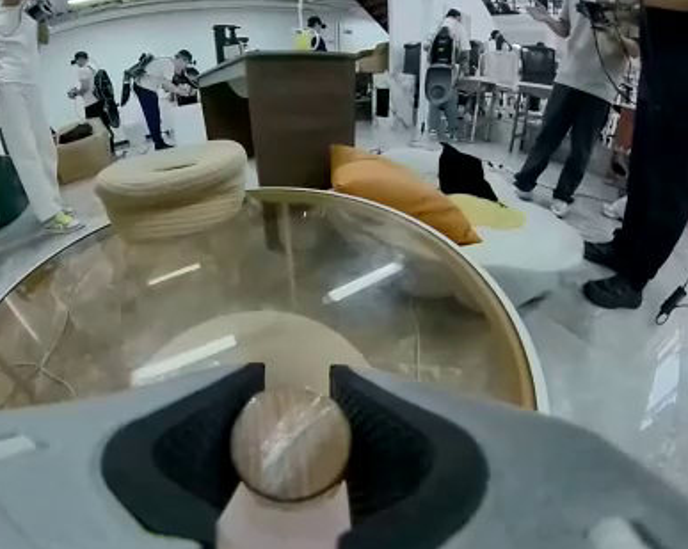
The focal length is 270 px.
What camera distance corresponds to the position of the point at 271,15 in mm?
3493

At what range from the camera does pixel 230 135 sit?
1.335 meters

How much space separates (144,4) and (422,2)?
4541 mm

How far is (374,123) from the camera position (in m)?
3.734

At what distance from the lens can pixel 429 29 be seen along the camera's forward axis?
2695mm

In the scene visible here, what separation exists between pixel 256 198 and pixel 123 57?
5599mm

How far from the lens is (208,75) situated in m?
0.897

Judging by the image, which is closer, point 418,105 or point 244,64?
point 244,64

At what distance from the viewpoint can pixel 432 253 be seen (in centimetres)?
33.0

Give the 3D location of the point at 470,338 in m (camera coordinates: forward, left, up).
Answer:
(0.264, -0.126, -0.065)

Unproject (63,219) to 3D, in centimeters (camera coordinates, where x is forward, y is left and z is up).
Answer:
(108.4, 170.6, 27.5)

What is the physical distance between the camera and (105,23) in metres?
2.201

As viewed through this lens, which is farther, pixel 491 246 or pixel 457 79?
pixel 457 79

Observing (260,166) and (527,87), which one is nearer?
(260,166)

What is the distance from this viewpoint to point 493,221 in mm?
882

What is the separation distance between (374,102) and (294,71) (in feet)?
11.268

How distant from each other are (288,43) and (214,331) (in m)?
5.751

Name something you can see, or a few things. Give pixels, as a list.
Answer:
- small tan container (283, 548)
